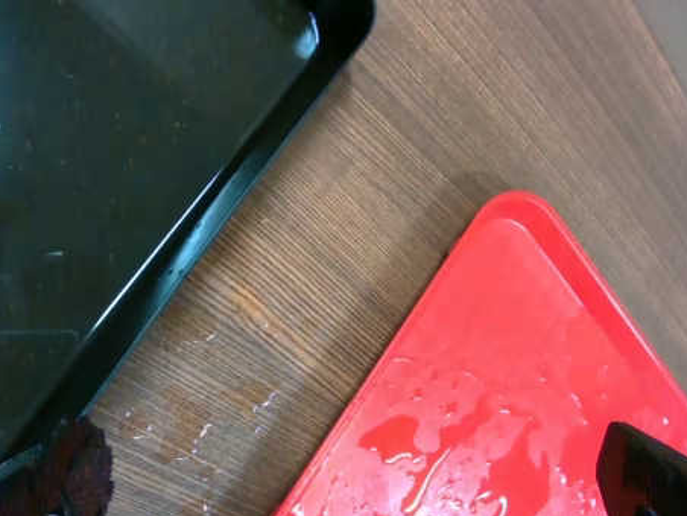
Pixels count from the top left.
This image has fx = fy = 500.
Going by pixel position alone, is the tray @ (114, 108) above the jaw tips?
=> Yes.
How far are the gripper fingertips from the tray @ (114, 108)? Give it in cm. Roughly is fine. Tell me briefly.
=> Looks like 17 cm.
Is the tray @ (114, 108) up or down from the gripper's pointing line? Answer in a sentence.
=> The gripper should go up.
